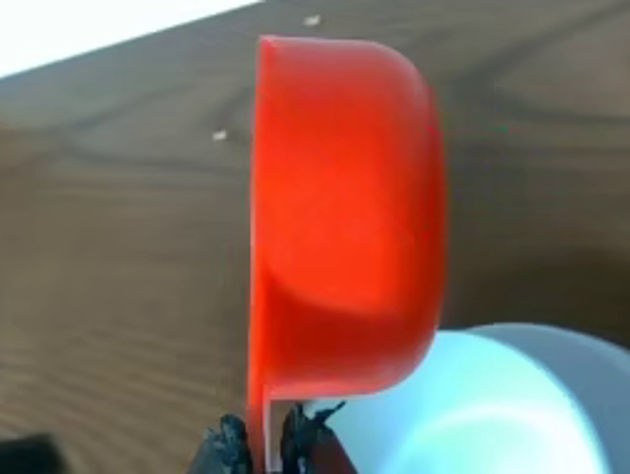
<question>Estimate the actual length of the scoop at column 346, row 157.
Options: 7.9 cm | 2.2 cm | 1.2 cm | 4.2 cm</question>
<answer>4.2 cm</answer>
<question>The scoop at column 346, row 157: how wide?
Options: 2.2 cm | 3.4 cm</question>
<answer>2.2 cm</answer>
